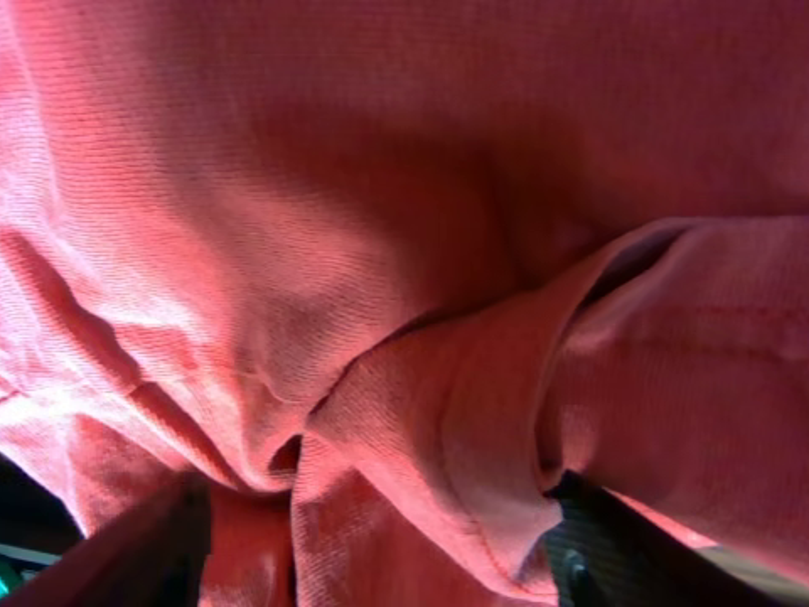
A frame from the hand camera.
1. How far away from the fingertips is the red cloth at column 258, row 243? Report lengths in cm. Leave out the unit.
4.8
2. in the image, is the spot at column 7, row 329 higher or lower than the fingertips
higher
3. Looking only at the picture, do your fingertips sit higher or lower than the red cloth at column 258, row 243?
lower
